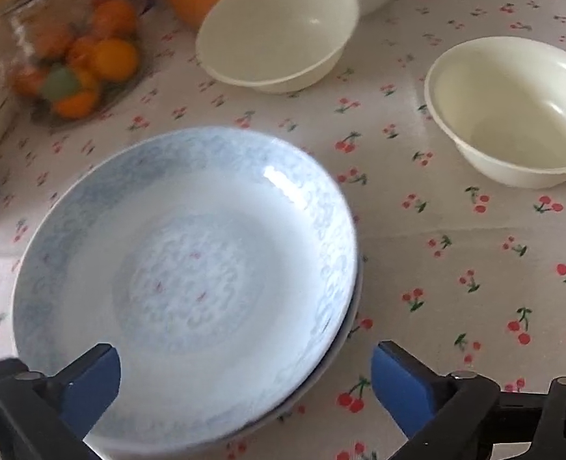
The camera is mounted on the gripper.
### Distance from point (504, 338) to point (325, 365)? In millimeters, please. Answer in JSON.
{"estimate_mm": 87}

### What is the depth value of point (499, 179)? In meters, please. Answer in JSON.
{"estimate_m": 0.231}

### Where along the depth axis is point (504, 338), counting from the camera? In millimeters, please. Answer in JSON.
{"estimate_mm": 201}

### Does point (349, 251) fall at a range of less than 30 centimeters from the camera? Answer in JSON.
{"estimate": true}

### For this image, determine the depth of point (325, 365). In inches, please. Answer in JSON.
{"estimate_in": 7.1}

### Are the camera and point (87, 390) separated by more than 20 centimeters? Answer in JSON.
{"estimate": false}

